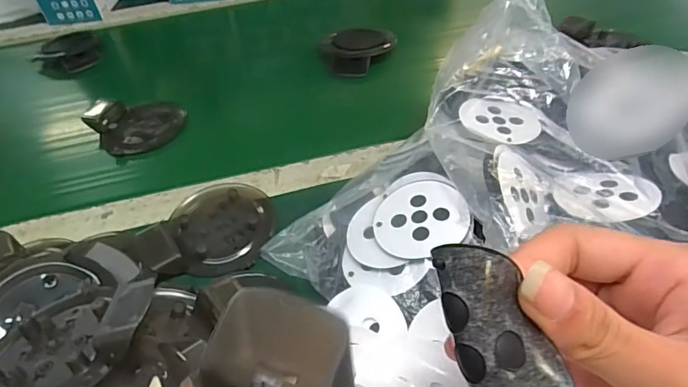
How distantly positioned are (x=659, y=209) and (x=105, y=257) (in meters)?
0.362

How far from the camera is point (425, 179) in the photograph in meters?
0.318

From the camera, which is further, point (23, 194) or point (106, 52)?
point (23, 194)

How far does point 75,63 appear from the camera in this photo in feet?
1.931

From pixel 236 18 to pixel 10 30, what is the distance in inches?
12.84

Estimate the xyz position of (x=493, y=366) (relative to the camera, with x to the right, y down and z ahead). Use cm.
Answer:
(4.0, 4.6, 12.3)

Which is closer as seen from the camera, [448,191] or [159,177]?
[448,191]

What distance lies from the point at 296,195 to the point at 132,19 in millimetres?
492

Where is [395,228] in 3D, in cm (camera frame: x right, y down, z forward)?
(3.3, 2.3, 29.8)

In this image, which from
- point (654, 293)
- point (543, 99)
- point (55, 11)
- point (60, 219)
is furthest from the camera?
point (55, 11)

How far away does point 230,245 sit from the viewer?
0.357 meters

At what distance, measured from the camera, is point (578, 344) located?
133 mm

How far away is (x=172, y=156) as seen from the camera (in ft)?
2.883

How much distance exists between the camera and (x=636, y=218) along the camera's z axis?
0.282m

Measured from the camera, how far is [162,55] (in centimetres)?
75.4

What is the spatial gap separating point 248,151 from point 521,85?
665 millimetres

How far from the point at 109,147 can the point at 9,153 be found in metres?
0.434

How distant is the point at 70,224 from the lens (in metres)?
0.389

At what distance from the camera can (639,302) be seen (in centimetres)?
15.0

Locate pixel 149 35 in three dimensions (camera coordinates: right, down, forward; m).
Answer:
(-0.307, -0.249, 0.724)

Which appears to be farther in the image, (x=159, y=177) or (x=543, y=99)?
(x=159, y=177)

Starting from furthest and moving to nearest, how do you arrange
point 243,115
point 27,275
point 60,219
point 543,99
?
point 243,115 → point 60,219 → point 543,99 → point 27,275
